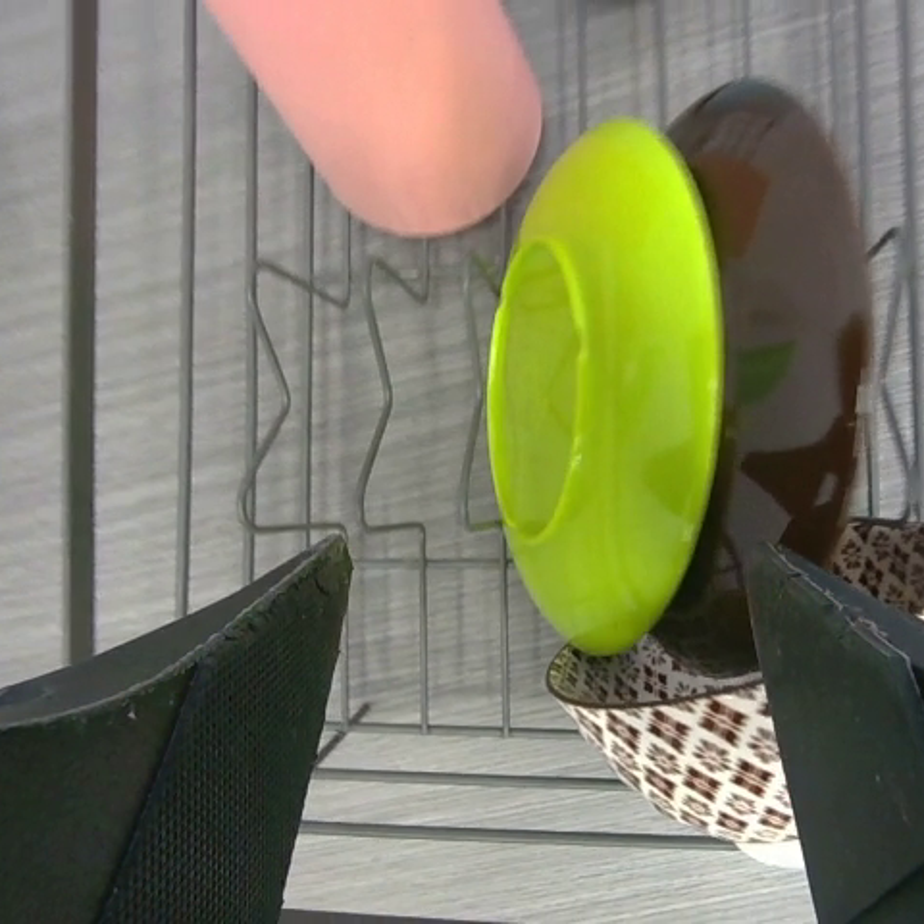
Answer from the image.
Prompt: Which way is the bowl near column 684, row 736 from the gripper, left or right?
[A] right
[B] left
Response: A

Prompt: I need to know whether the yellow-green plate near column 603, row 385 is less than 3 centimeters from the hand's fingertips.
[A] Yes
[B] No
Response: B

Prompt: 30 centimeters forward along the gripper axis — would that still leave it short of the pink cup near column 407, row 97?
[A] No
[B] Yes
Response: A

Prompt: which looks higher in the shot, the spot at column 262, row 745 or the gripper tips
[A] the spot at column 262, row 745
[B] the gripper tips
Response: B

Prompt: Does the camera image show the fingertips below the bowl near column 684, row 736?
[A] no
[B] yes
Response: A

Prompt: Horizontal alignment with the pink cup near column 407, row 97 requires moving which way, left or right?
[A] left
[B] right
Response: A

